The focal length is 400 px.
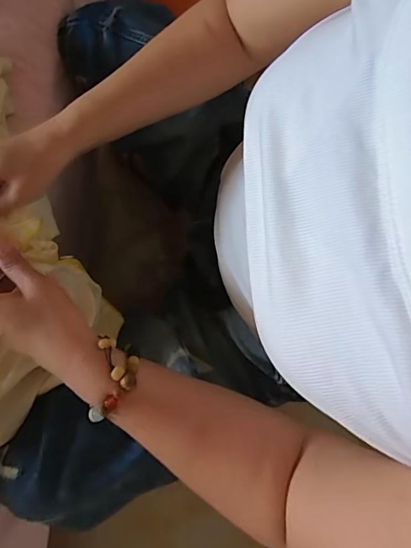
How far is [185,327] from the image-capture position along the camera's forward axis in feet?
1.636

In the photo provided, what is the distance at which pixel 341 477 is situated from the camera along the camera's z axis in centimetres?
27.0

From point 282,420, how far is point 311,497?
55mm

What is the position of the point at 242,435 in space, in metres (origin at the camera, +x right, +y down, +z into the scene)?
(0.020, 0.103, 0.312)

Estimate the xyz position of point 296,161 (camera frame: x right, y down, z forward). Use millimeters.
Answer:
(47, -63, 220)

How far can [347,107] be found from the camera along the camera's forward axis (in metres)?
0.198

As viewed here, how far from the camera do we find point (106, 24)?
0.433 m

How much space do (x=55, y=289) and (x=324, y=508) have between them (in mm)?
221

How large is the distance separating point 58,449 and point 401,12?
445 millimetres

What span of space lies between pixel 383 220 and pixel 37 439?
1.313 feet

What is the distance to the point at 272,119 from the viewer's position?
0.777 feet

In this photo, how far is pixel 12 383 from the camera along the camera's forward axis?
41.8 cm

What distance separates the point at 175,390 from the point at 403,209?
0.207 meters

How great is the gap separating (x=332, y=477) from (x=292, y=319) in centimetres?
10.3

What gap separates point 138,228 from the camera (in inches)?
35.73

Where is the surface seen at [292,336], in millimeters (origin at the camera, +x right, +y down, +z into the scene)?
(42, 28, 234)

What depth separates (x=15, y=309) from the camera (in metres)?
0.294

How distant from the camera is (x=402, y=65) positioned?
0.174 meters
